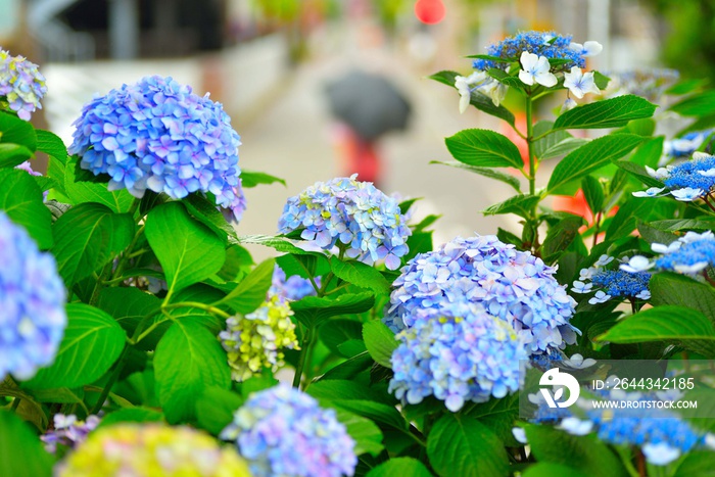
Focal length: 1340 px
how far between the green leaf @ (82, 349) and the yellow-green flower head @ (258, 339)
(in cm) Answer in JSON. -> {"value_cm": 17}
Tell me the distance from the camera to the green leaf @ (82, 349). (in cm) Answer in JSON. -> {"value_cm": 124}
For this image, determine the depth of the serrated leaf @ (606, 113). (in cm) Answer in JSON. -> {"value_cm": 153}
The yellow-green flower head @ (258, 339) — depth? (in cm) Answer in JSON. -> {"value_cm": 129}
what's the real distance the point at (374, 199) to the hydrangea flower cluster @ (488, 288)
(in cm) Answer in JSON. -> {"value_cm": 17}
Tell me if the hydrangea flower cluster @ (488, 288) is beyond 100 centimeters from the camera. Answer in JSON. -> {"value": true}
